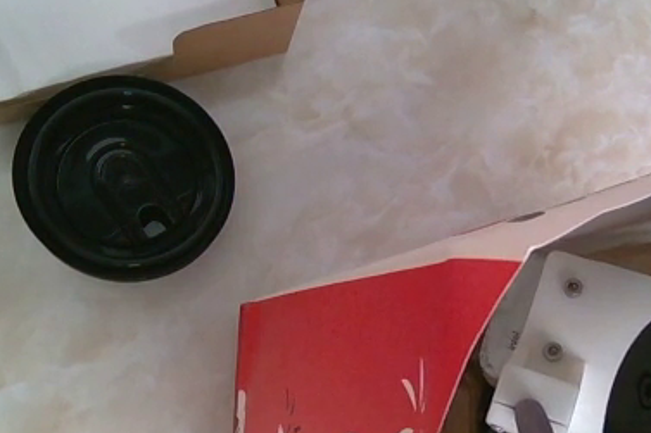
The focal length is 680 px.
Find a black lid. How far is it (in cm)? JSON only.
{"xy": [123, 166], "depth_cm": 30.9}
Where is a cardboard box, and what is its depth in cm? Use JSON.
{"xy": [227, 43], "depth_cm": 32.1}
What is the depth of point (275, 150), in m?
0.353
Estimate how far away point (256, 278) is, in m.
0.340
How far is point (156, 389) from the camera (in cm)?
31.8
